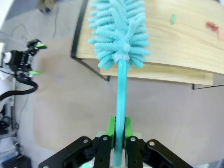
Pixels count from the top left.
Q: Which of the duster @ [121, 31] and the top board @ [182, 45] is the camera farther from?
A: The top board.
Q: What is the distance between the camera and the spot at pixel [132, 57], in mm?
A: 157 millimetres.
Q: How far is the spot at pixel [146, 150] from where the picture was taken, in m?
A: 0.102 metres.
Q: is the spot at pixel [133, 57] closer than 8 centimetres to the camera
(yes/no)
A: No.
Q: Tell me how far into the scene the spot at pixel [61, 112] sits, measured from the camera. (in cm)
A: 61.6 centimetres.
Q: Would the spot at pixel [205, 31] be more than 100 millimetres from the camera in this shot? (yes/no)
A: Yes.
